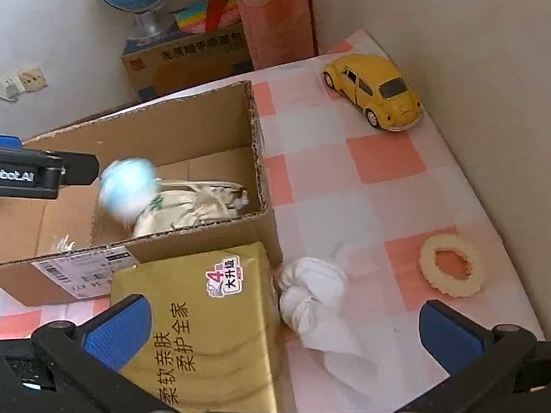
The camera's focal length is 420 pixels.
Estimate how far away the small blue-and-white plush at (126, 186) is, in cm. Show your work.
Physical size ≈ 5.0 cm
Edge pixels: (107, 211), (148, 161)
Apparent size = sqrt((148 - 107)^2 + (211 - 161)^2) = 65 px
Depth = focal length * physical size / apparent size = 420 * 5.0 / 65 = 32.3 cm
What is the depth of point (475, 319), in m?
0.241
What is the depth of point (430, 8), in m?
0.303
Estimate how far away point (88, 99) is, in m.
1.258
